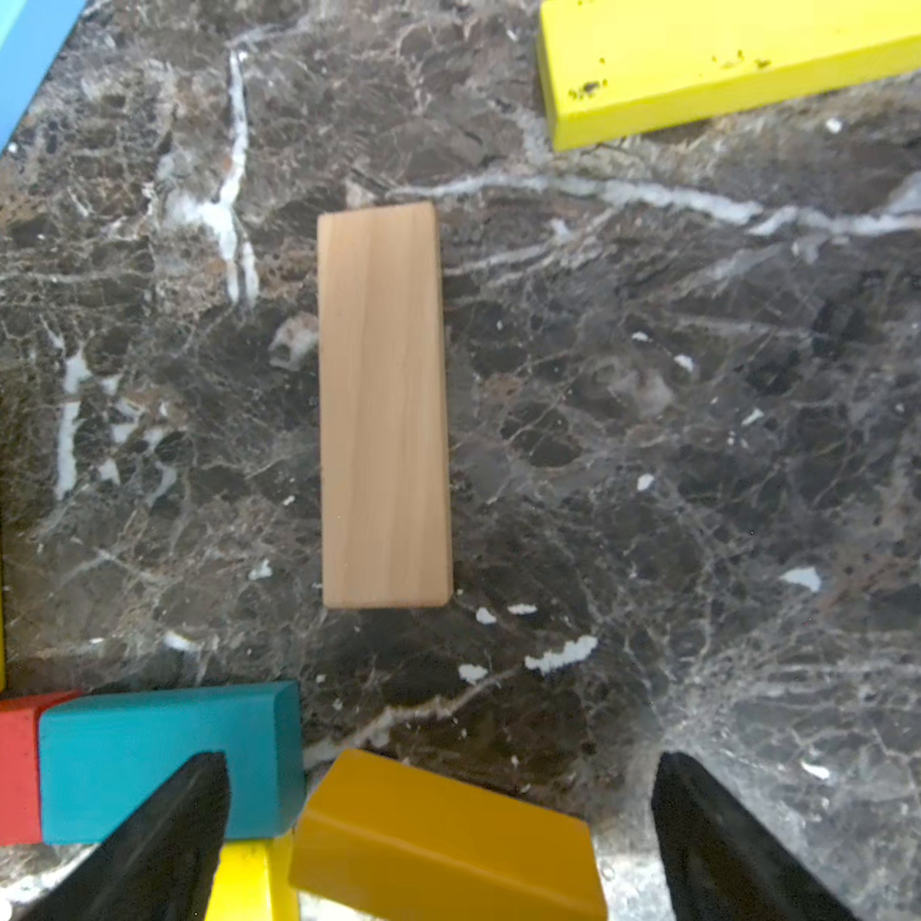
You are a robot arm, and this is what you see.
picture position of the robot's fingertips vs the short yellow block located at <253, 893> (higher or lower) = higher
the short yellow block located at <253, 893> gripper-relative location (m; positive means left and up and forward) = +0.04, -0.04, +0.00
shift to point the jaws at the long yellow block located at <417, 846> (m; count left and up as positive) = +0.00, -0.02
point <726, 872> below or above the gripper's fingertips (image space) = below
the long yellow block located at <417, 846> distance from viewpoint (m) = 0.10
